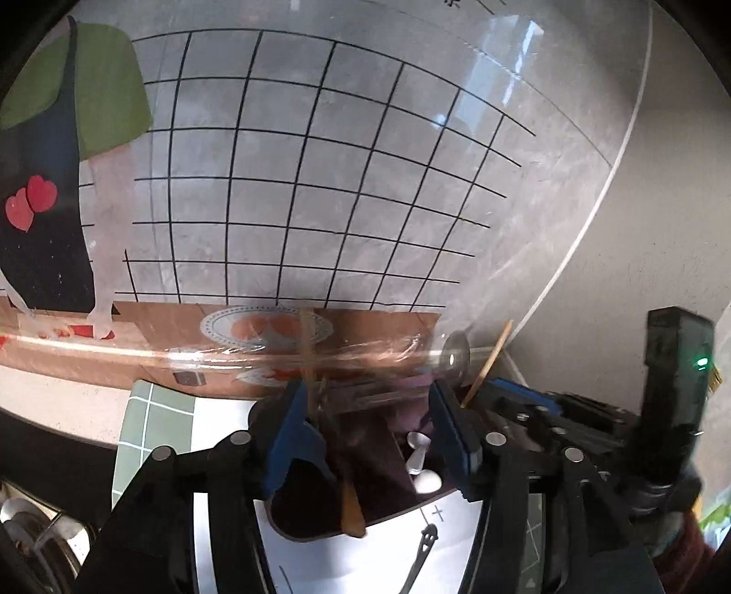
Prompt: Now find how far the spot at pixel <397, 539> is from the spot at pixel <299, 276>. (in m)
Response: 0.25 m

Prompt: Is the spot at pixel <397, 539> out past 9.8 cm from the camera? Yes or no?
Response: yes

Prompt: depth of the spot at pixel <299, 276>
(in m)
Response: 0.20 m

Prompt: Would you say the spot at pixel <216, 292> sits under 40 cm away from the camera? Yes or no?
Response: yes

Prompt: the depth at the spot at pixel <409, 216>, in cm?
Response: 19 cm

